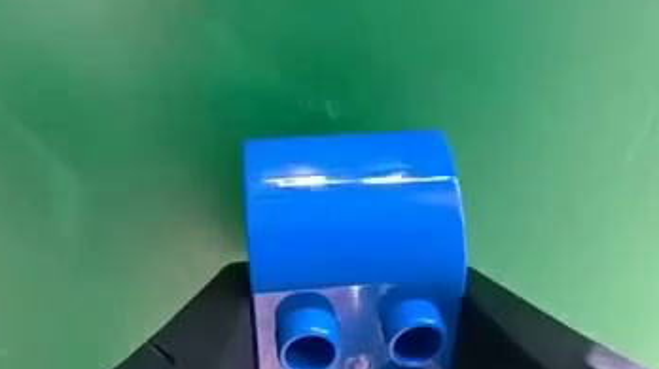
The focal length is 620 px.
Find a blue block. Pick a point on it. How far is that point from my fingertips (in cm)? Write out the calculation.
Where the fingertips would meet: at (368, 304), depth ≈ 10.9 cm
Blue block: at (351, 195), depth ≈ 8.8 cm
Forward = object depth - fingertip depth = 8.8 - 10.9 = -2.1 cm
Right of the fingertips ≈ -0.4 cm
Down from the fingertips ≈ -1.9 cm
Straight-line distance = sqrt(forward^2 + right^2 + down^2) = sqrt((-2.1)^2 + (-0.4)^2 + (-1.9)^2) = 2.9 cm
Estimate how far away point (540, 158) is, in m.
0.126
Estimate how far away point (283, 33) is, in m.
0.107
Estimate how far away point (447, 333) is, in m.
0.094
